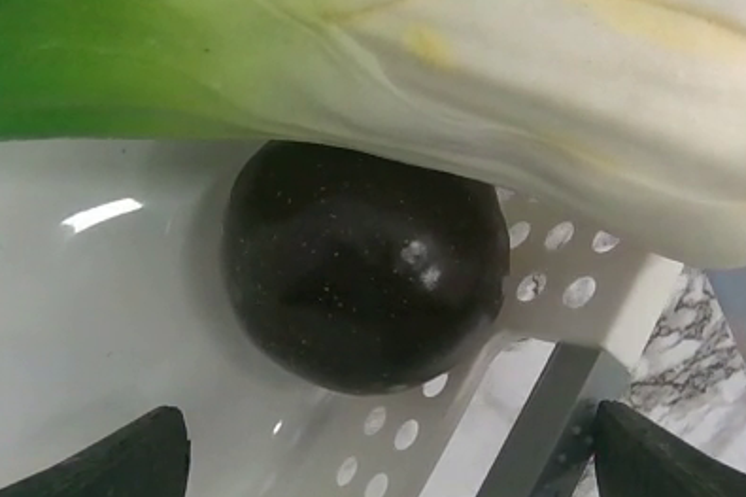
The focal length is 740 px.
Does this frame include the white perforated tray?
yes
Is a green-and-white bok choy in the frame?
yes
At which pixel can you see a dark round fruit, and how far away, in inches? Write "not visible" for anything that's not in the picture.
(363,265), 6 in
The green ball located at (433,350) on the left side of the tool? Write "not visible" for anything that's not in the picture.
not visible
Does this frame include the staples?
no
